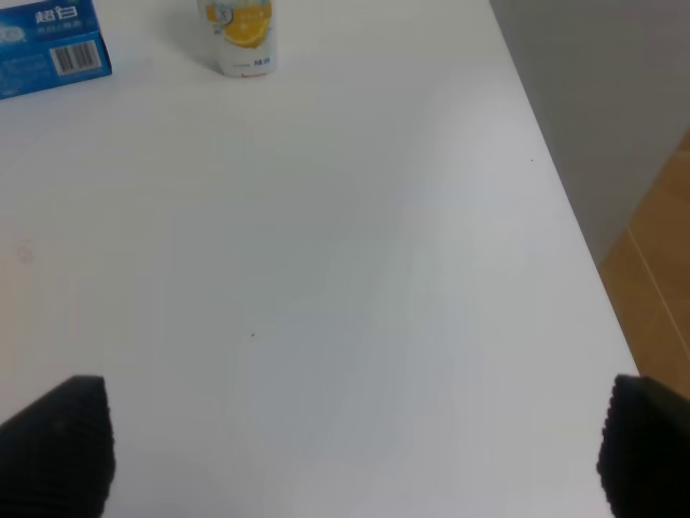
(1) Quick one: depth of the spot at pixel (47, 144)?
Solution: 0.507 m
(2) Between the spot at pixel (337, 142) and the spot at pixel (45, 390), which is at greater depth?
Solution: the spot at pixel (337, 142)
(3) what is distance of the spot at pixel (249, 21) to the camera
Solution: 0.522 m
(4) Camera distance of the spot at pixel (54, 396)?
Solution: 0.104 m
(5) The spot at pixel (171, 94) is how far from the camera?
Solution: 0.551 m
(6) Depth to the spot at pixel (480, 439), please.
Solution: 0.384 m
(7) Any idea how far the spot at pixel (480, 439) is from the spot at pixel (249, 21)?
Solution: 0.359 m
